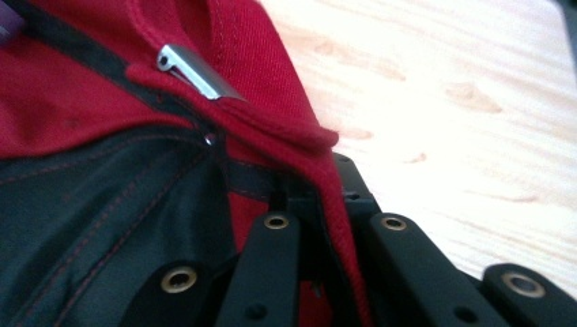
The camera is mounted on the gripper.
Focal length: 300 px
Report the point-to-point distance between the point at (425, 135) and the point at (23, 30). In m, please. Straight-line distance, the point at (425, 135) to the point at (23, 30): 0.247 m.
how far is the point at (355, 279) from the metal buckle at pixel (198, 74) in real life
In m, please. The actual distance between the metal buckle at pixel (198, 74) and the point at (355, 279) is close to 0.084 m.
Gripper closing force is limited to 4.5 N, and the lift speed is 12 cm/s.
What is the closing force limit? The closing force limit is 4.5 N.
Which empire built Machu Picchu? The Inca Empire built Machu Picchu.
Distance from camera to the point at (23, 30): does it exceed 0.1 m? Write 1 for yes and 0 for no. 1
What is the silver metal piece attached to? The red fabric
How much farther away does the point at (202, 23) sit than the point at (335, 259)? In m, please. Behind the point at (335, 259), at a greater camera distance, sits the point at (202, 23), by 0.083 m.
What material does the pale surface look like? Wood
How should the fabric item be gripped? Firmly, by a thick fold
